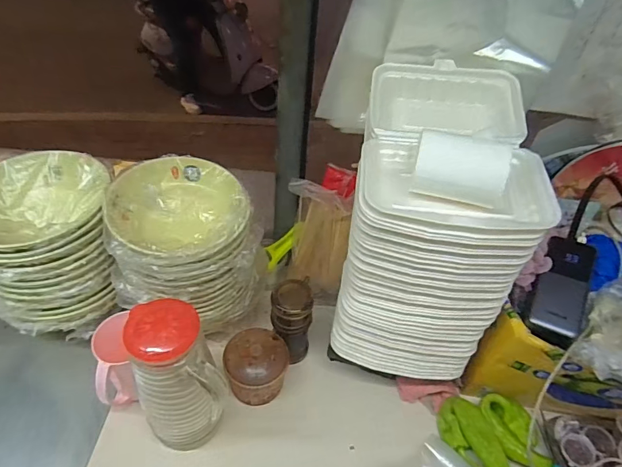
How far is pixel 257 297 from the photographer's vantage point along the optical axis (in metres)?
0.630

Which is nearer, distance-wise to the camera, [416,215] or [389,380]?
[416,215]

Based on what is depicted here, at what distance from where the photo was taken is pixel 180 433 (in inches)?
20.30

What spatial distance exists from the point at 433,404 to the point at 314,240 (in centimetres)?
30.0

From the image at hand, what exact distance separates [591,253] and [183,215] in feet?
1.724

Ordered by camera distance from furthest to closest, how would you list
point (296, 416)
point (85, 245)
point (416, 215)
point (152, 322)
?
point (296, 416) → point (85, 245) → point (152, 322) → point (416, 215)

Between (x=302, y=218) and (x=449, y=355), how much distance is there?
0.963 ft

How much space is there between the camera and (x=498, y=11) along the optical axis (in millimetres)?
471

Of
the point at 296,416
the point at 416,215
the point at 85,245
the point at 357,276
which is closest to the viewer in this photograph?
the point at 416,215

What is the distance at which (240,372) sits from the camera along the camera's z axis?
1.812 feet

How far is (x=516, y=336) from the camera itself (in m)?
0.489

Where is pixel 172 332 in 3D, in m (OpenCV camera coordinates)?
(-0.139, 0.099, 0.420)

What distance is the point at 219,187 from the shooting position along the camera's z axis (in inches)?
23.60

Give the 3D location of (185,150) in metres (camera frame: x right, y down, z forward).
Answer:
(-0.824, -0.546, 2.753)

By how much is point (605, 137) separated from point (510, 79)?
0.164 meters

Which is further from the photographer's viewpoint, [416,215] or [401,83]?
[401,83]

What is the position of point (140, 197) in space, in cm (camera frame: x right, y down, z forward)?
(-23.1, -4.9, 56.6)

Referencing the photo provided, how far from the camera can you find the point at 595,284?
1.682 ft

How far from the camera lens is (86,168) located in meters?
0.582

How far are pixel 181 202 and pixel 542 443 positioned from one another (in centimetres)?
59.3

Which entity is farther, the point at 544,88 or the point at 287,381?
the point at 287,381

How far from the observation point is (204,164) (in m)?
0.594

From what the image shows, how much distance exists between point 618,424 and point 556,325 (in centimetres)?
21.3
